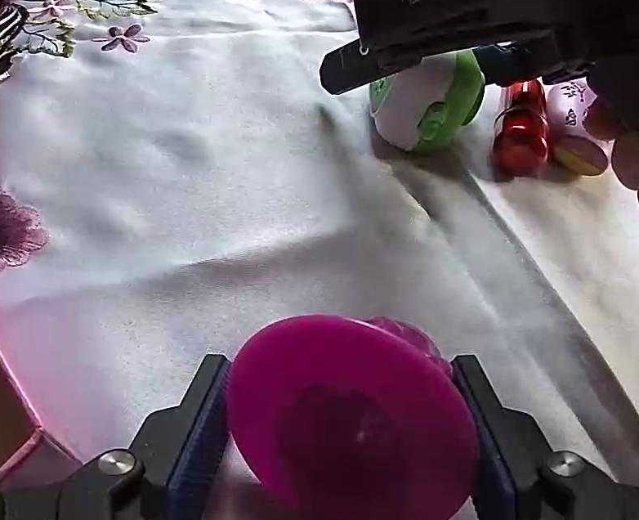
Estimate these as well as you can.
Comparing the spot at [268, 408] with the spot at [270, 261], the object at greater depth is the spot at [270, 261].
From the viewpoint of this photo, the spot at [552, 112] is twenty-two centimetres away.
Relative to the camera, the spot at [36, 208] sits at a depth of fifteen centimetres.
The distance from the camera to the spot at [147, 75] exceeds that to the spot at [100, 217] by five centimetres.
The distance of the spot at [100, 217] from the spot at [270, 261] is about six centimetres.
The camera's distance to the spot at [609, 71] comes out to thirteen centimetres.
